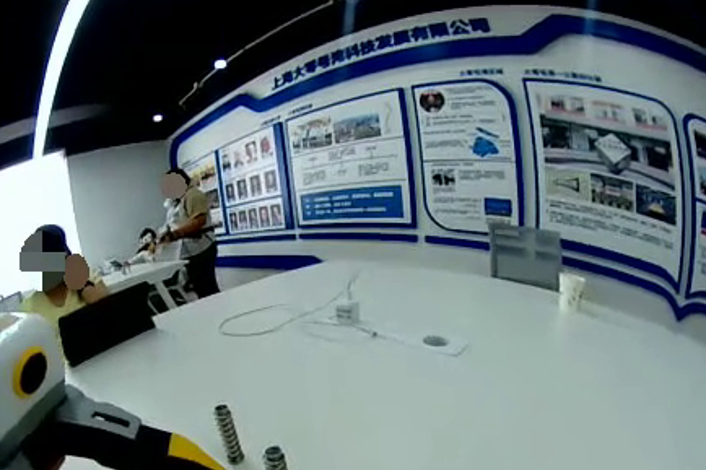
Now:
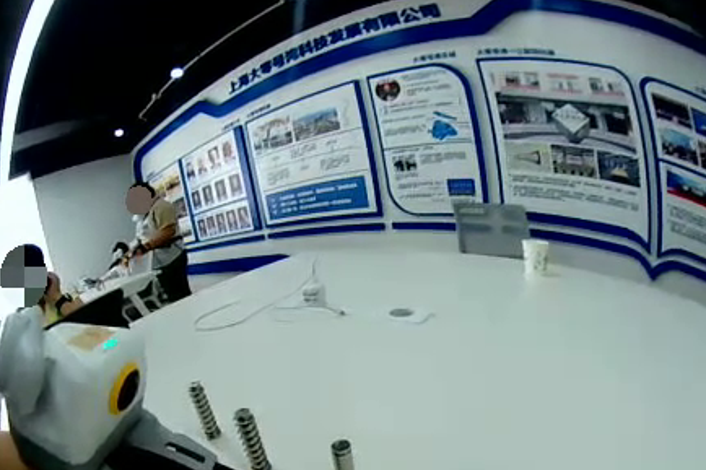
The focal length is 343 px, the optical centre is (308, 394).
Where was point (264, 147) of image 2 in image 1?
[302, 146]
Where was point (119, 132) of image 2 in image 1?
[158, 117]
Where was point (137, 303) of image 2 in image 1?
[162, 292]
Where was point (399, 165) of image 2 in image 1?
[437, 178]
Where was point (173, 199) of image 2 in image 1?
[206, 189]
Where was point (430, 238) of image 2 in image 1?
[462, 255]
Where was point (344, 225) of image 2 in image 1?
[376, 233]
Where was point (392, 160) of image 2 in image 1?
[431, 172]
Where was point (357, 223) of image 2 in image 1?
[389, 232]
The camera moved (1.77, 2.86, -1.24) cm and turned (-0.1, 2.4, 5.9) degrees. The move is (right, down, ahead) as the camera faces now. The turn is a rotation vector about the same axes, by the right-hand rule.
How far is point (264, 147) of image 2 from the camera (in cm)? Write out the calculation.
Match in image 1: (302, 146)
Lens distortion: too large to triangulate
Estimated depth ≈ 236.6 cm
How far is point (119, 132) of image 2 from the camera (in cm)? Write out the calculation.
Match in image 1: (158, 117)
Lens distortion: too large to triangulate
Estimated depth ≈ 287.2 cm
